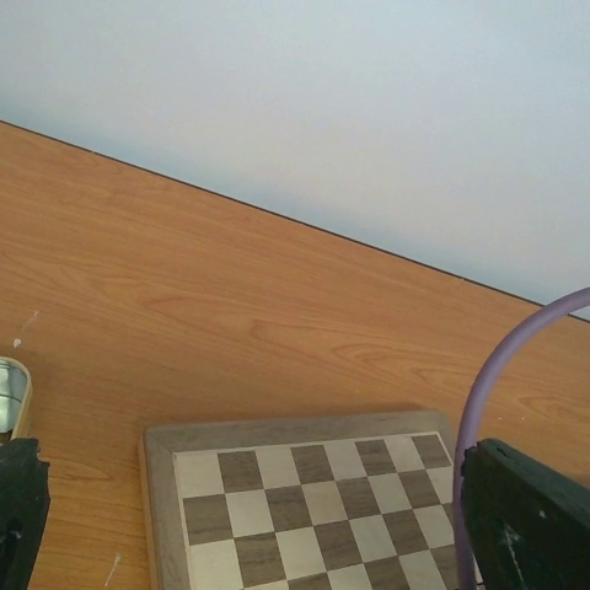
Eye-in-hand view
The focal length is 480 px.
Q: From the wrist camera view, how far is the board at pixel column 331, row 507 from the fingertips in millimeters? Return JSON.
A: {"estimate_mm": 294}
